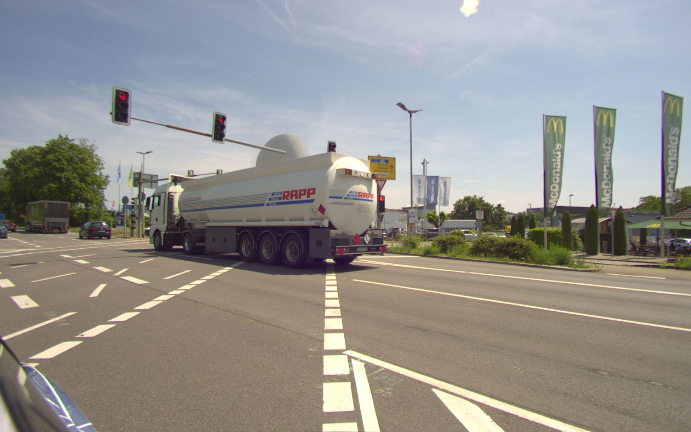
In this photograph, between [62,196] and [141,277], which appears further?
[62,196]

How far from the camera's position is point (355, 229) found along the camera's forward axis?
1001cm

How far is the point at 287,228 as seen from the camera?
11.2 metres

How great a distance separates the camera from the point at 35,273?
11181mm

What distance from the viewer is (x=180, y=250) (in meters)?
18.4

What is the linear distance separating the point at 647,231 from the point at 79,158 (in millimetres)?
91810

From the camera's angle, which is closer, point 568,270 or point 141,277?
point 141,277

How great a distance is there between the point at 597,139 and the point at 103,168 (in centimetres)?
8845

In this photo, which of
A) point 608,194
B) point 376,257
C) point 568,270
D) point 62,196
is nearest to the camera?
point 376,257

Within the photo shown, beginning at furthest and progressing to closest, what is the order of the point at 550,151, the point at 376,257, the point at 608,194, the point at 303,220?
the point at 550,151
the point at 608,194
the point at 303,220
the point at 376,257

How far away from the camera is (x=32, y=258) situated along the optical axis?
52.0 ft

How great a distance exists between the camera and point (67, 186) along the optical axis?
6699 centimetres

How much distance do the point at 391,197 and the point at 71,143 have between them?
84.1 meters

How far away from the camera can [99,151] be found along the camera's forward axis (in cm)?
7810

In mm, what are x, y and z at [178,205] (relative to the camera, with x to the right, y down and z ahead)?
(-8113, -483, 18030)

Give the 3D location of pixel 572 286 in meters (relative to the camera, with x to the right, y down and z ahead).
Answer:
(5.89, 1.77, 9.08)

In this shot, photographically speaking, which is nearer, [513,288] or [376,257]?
[513,288]

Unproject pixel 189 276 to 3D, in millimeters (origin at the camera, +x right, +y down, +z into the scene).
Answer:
(-4444, 1774, 10598)

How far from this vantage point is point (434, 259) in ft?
56.9

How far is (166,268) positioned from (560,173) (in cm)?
2442

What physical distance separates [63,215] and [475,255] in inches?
1955

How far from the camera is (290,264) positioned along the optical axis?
436 inches

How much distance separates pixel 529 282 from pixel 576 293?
5.42ft
